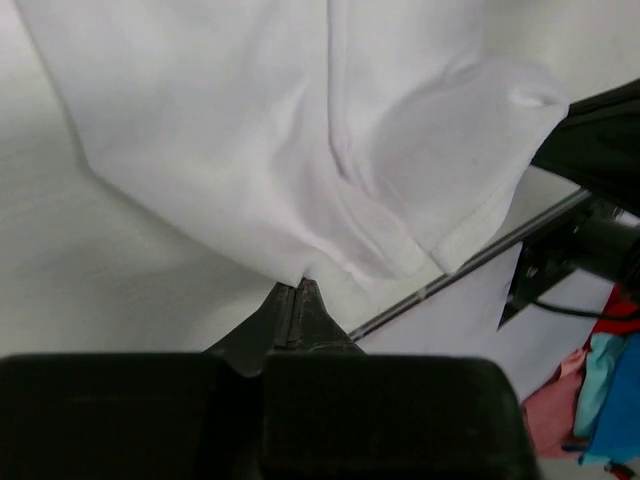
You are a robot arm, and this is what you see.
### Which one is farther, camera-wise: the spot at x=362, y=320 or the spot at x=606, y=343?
The spot at x=606, y=343.

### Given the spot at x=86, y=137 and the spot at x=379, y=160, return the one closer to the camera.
The spot at x=86, y=137.

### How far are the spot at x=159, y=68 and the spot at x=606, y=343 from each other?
0.803 metres.

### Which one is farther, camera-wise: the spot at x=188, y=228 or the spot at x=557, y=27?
The spot at x=557, y=27.

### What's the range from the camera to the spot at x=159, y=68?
0.151 metres.

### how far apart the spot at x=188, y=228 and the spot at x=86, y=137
0.056 metres.

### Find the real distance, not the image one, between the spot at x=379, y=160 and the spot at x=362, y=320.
0.127 metres.

